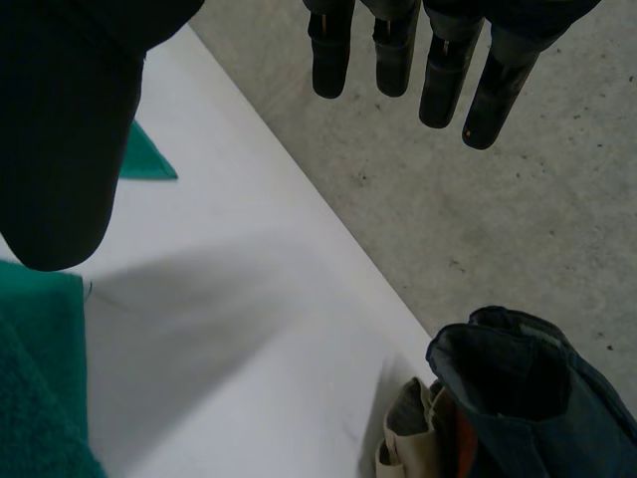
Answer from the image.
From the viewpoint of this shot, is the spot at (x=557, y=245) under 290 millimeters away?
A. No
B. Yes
A. No
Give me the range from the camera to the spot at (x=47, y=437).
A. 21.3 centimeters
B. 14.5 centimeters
B. 14.5 centimeters
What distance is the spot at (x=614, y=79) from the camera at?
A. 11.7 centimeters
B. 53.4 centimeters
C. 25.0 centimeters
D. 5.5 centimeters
B. 53.4 centimeters
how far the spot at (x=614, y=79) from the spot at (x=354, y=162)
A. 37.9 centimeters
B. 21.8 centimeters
A. 37.9 centimeters
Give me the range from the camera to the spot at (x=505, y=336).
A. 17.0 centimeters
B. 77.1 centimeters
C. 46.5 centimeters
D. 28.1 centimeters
D. 28.1 centimeters
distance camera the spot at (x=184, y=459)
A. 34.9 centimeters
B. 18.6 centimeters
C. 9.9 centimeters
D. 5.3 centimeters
B. 18.6 centimeters
